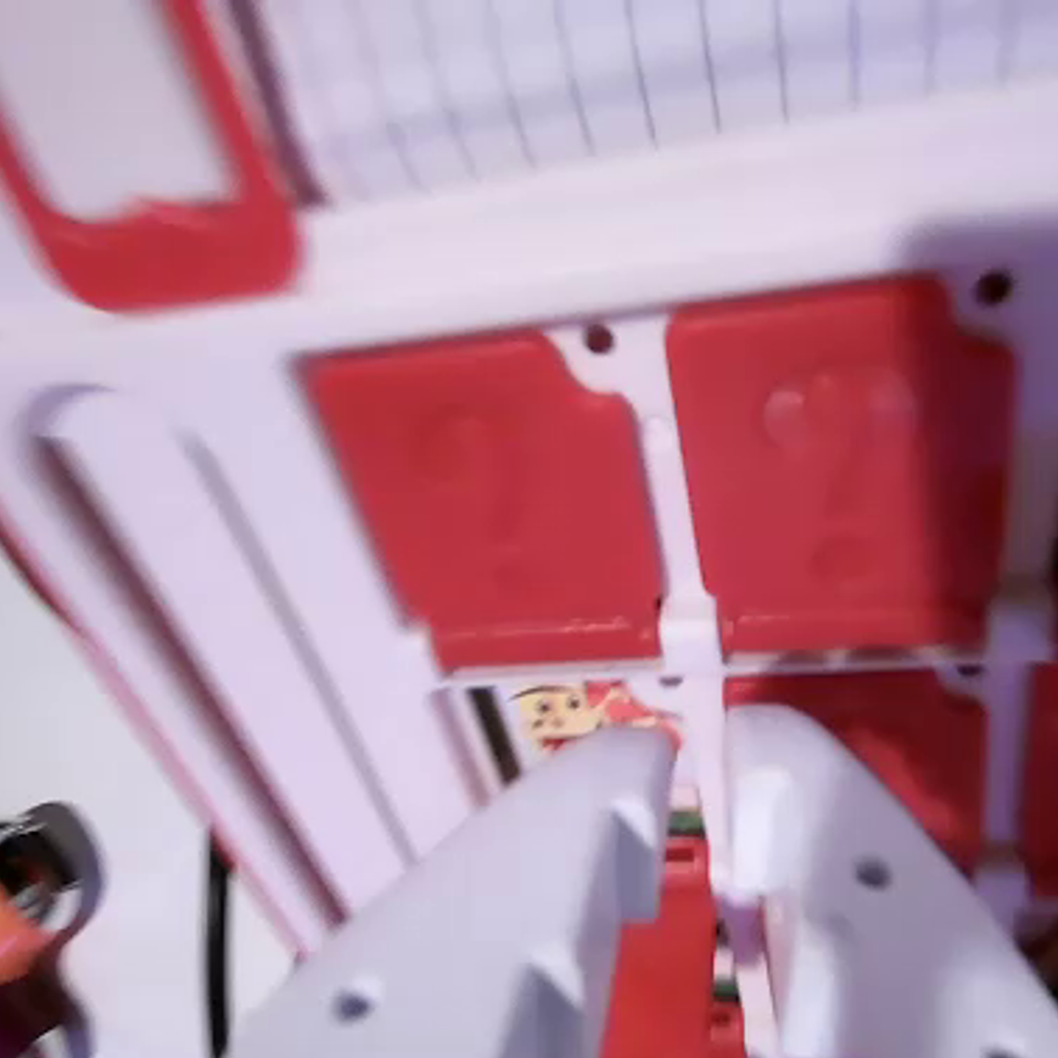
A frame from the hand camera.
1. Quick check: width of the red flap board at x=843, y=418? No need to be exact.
3 centimeters
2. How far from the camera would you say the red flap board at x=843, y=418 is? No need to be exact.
8 centimeters
